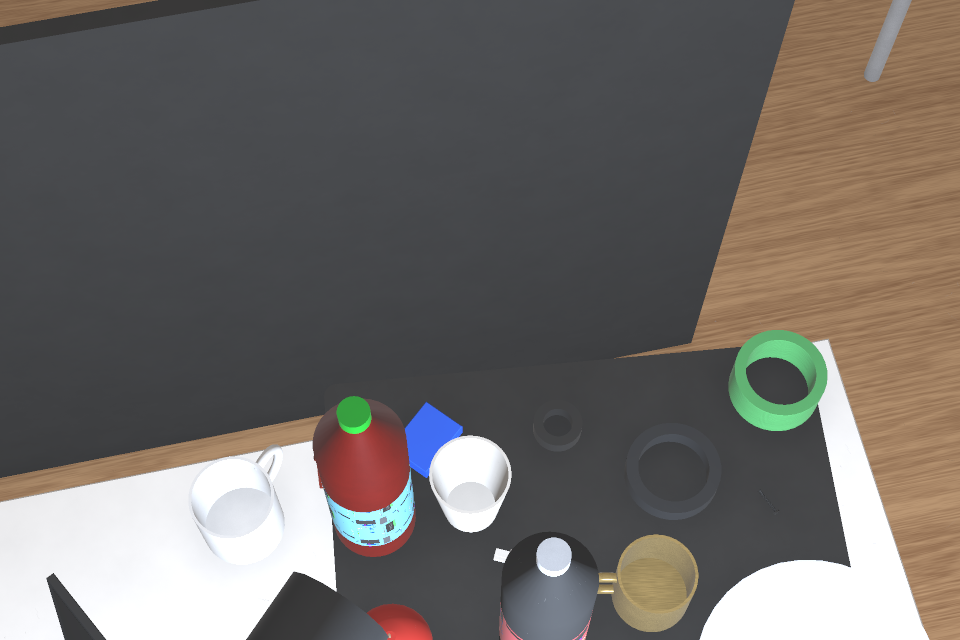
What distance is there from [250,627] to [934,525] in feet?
3.973

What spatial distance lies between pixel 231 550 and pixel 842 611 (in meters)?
0.635

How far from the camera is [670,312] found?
94.92 inches

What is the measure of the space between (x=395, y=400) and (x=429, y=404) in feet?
0.149

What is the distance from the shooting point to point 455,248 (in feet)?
6.782

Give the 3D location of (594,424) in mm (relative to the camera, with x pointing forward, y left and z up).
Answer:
(1736, -126, -115)

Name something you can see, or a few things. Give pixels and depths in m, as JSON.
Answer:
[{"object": "bottle", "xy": [547, 589], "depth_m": 1.379}]

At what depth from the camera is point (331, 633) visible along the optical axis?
1066 mm

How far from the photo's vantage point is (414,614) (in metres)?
1.587

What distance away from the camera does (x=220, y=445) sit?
247.1 cm

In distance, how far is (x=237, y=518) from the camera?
1.688 m

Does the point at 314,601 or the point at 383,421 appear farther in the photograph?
the point at 383,421

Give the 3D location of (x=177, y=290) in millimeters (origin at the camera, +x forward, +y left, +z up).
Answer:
(2011, 384, 37)

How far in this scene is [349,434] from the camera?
1420 millimetres

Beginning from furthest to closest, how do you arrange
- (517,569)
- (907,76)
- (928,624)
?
(907,76)
(928,624)
(517,569)

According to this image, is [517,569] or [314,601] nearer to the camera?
[314,601]

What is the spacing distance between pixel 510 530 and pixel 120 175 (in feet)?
1.890

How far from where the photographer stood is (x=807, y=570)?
5.421 ft
